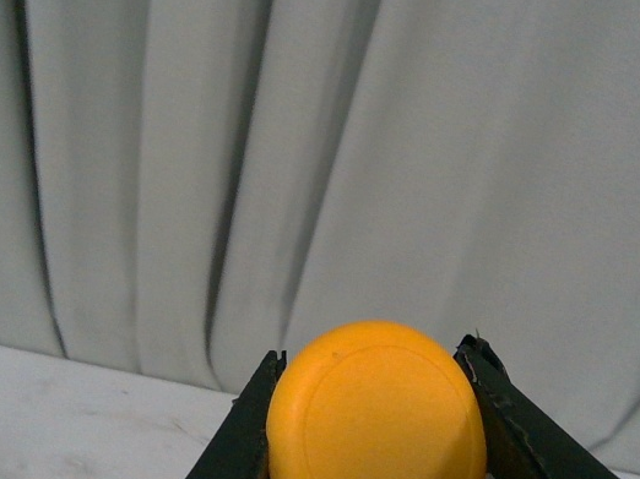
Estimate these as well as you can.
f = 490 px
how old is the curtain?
Can't tell its age from a photo.
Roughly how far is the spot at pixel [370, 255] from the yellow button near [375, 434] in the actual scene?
Approx. 0.338 m.
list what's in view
orange round object, black gripper fingers, grey curtain, white surface
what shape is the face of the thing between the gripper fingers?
It looks round, like a disc with a rounded rim.
